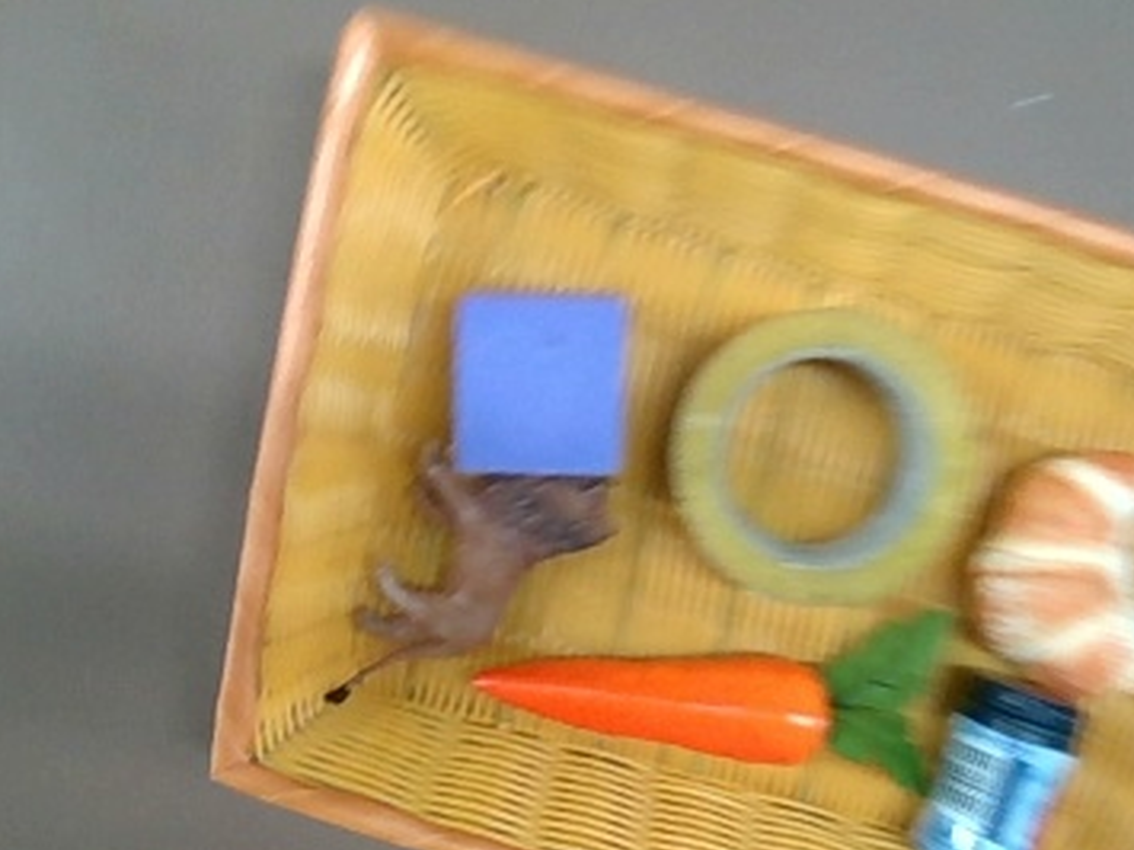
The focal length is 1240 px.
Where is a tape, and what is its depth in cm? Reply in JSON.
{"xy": [860, 567], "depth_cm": 49.6}
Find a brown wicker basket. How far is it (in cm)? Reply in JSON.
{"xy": [477, 161], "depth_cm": 47.1}
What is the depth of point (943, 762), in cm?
50.4
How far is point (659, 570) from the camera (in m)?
0.51
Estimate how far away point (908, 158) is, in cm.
48.7
